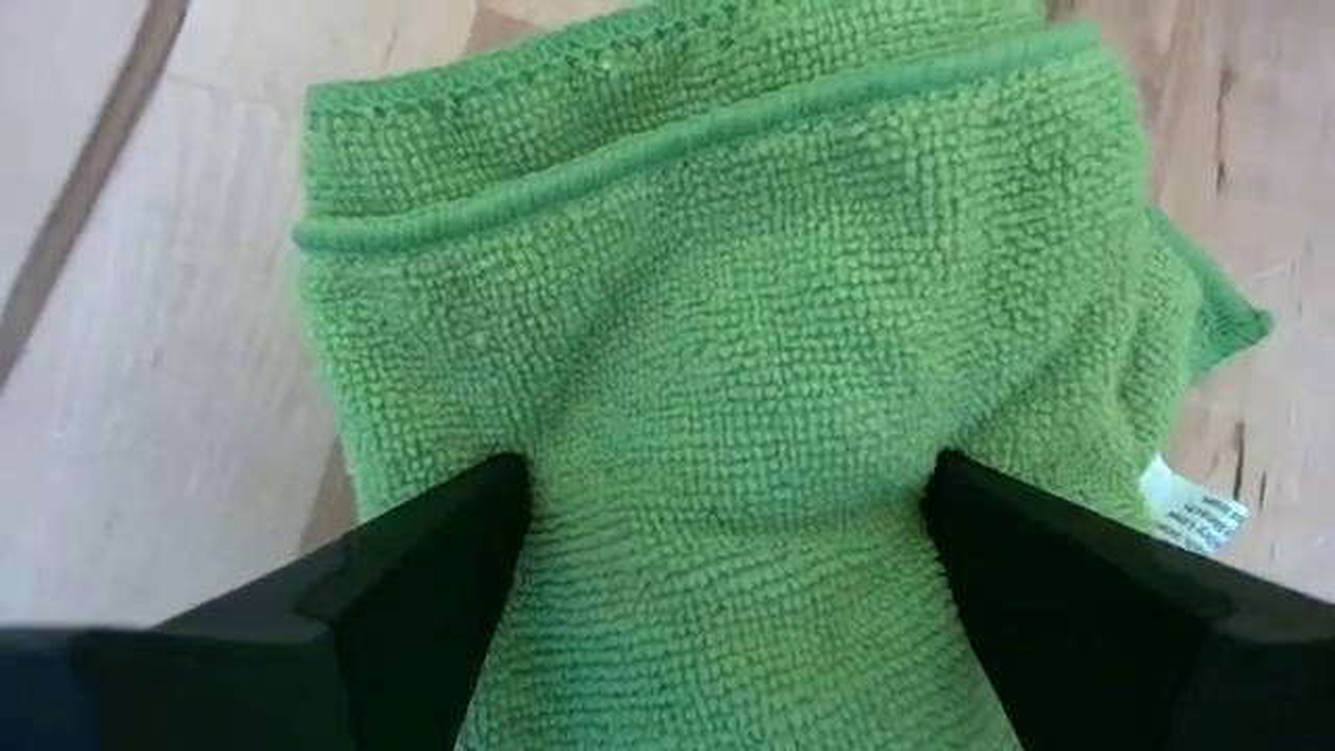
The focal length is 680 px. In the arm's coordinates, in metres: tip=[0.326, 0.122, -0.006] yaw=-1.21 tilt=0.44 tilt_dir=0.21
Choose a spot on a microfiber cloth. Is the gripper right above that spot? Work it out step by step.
Microfiber cloth: at (743, 249)
Going straight down, the gripper lands at: (733, 491)
Error right in the image ≈ -0.001 m
Error up in the image ≈ 0.036 m
Image right, in the arm's axes = (cos(yaw), sin(yaw)) = (cos(-1.21), sin(-1.21)) = (0.353, -0.936)
Image up, in the arm's axes = (-sin(yaw), cos(yaw)) = (0.936, 0.353)
Move = error right × image right + error up × image up = -0.001 × (0.353, -0.936) + 0.036 × (0.936, 0.353) = (0.033, 0.014) m
Target = tip + move = (0.326, 0.122) + (0.033, 0.014) = (0.359, 0.136) m
Length of the move = √(0.033² + 0.014²) = 0.036 m
Lined up (within 0.02 m)? 0.036 ≥ 0.02, so no
